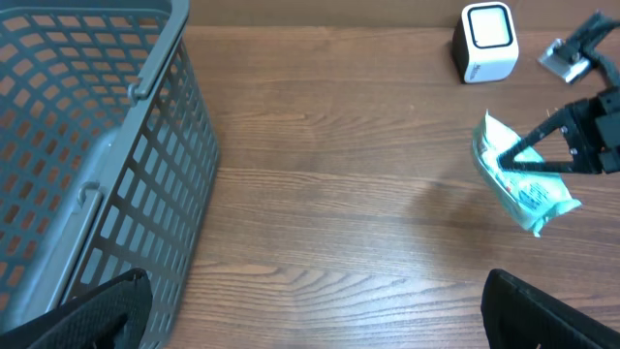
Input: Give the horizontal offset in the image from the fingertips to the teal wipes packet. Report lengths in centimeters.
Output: right by 22.4 centimetres
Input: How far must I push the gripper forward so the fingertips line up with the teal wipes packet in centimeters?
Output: 20.4 centimetres
